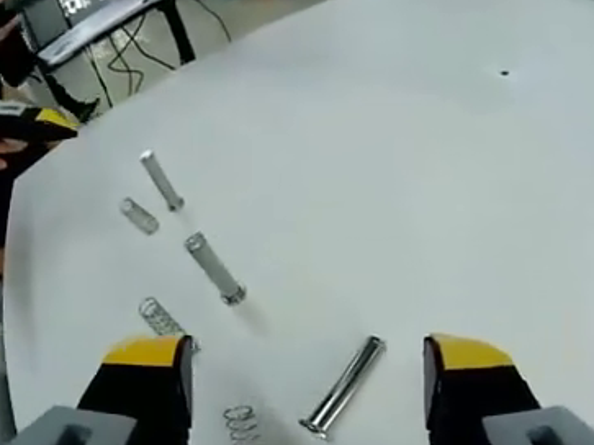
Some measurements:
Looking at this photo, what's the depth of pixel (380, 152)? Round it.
Approximately 28 centimeters.

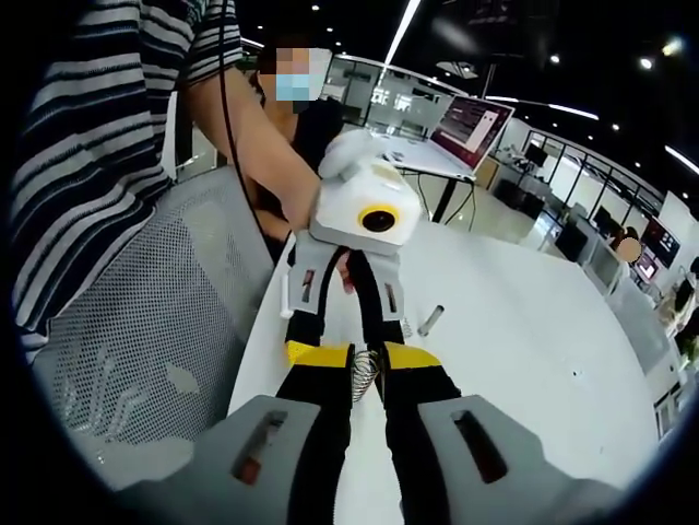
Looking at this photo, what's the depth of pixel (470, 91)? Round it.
Approximately 380 centimeters.

